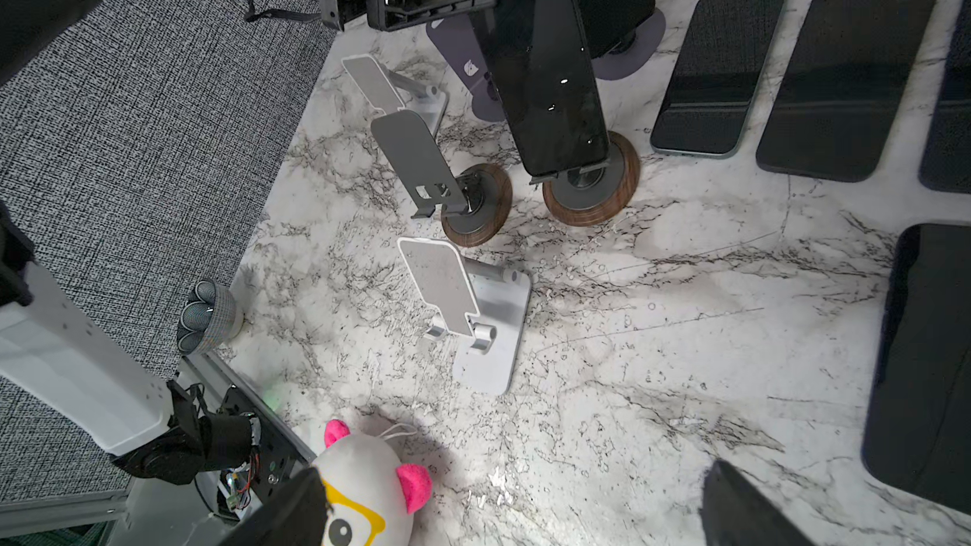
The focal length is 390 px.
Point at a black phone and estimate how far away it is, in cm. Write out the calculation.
Pixel: (716, 74)
Edge pixels: (679, 54), (758, 80)
Size in pixels = sqrt((758 - 679)^2 + (80 - 54)^2) = 83 px
Physical size: about 7.1 cm
Distance from the camera = focal length * physical size / size in pixels = 390 * 7.1 / 83 = 33.4 cm
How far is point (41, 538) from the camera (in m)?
0.65
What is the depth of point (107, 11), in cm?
57.3
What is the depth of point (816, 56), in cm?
29.6
